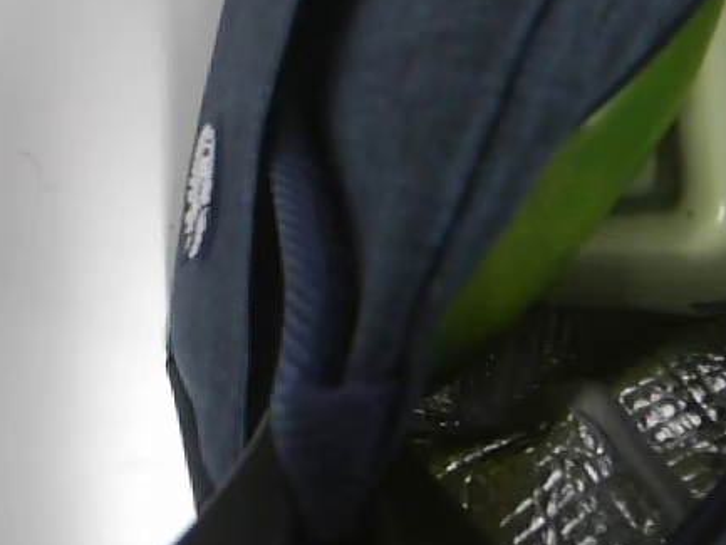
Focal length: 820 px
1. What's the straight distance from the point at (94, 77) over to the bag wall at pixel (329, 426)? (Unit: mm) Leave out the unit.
217
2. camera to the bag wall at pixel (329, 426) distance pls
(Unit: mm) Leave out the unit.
97
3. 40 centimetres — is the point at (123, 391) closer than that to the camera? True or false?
True
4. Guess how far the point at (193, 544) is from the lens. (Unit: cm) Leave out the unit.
8.1
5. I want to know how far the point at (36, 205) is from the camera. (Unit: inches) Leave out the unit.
11.0
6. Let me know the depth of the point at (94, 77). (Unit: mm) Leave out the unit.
276
